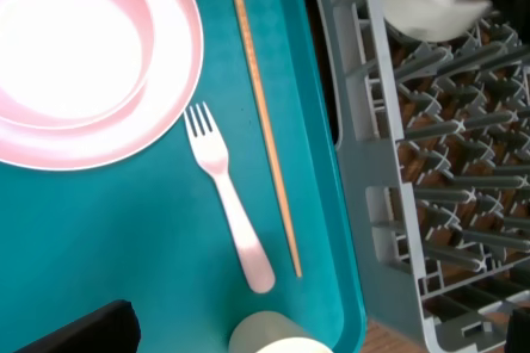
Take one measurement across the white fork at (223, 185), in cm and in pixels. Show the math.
True span: about 15.8 cm
Edges: (193, 108), (266, 291)
Span in the image = sqrt((266 - 193)^2 + (291 - 108)^2) = 197 px
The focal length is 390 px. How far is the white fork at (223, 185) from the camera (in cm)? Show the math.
Distance from the camera = focal length * true span / span in the image = 390 * 15.8 / 197 = 31.3 cm
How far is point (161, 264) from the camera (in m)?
0.30
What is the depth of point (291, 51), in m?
0.33
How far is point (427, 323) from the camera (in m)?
0.27
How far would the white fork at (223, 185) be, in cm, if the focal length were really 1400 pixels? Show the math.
Distance from the camera = focal length * true span / span in the image = 1400 * 15.8 / 197 = 112.3 cm
